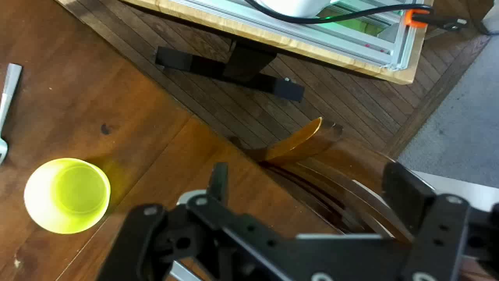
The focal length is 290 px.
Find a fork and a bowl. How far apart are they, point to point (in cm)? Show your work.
Fork: at (7, 91), depth ≈ 46.3 cm
Bowl: at (66, 195), depth ≈ 49.2 cm
Offset in the image plane ≈ 19.0 cm
Depth offset = 49.2 - 46.3 = 2.9 cm
Straight-line distance = √(offset in the image plane² + depth offset²) = √(19.0² + 2.9²) = 19.2 cm
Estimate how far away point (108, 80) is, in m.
0.494
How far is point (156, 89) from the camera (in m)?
0.507
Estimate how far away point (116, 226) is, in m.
0.511
